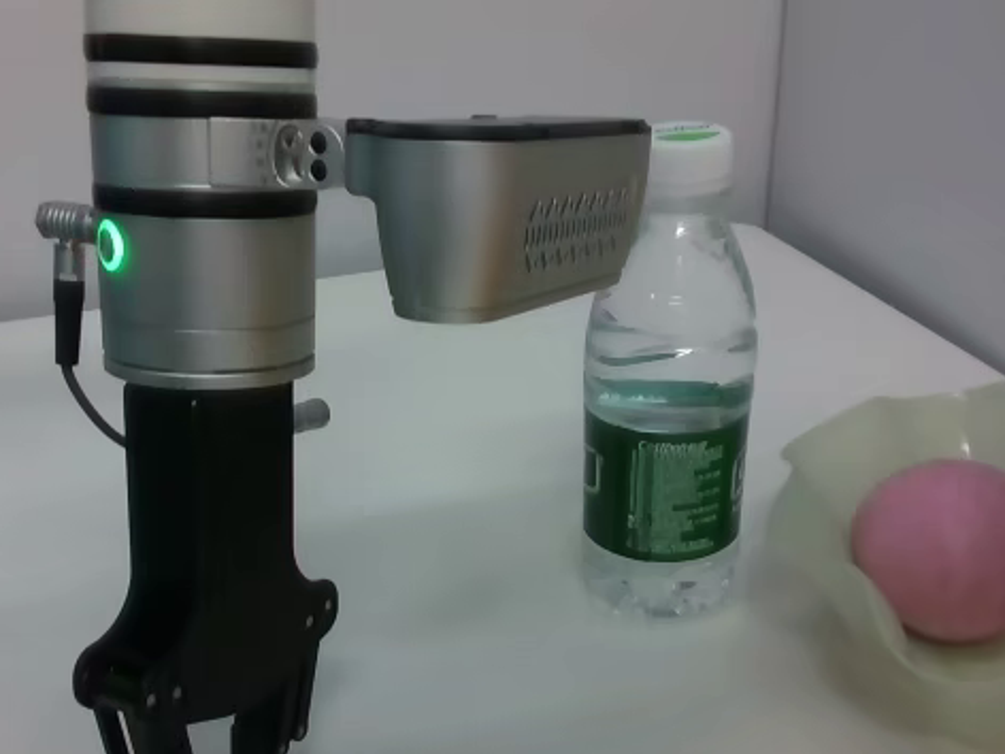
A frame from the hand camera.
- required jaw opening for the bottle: 2.3 inches.
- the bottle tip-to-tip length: 7.1 inches.
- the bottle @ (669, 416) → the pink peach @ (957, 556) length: 4.3 inches.
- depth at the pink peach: 17.7 inches.
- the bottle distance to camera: 17.9 inches.
